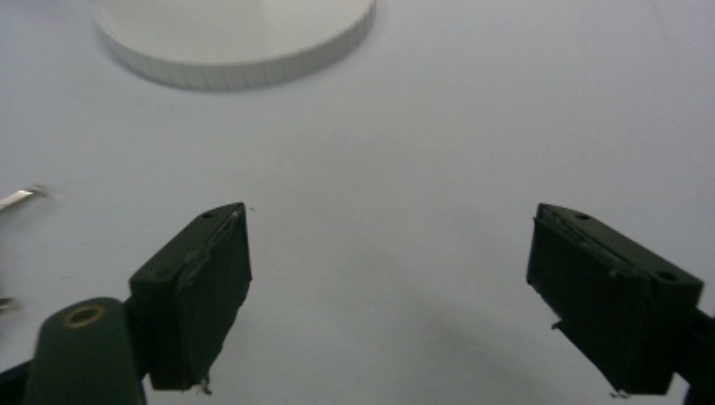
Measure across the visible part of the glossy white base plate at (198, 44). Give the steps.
Physical size ~ 13.3 cm
Opposite edges: (110, 44), (356, 44)
Size in pixels = 356 - 110 = 246 px
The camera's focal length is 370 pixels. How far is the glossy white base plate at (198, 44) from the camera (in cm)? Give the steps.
Distance from the camera = focal length * physical size / size in pixels = 370 * 13.3 / 246 = 20.0 cm
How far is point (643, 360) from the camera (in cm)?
6.3
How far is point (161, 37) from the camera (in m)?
0.193
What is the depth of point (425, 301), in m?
0.132
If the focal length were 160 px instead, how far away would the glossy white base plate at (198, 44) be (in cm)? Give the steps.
Distance from the camera = focal length * physical size / size in pixels = 160 * 13.3 / 246 = 8.7 cm
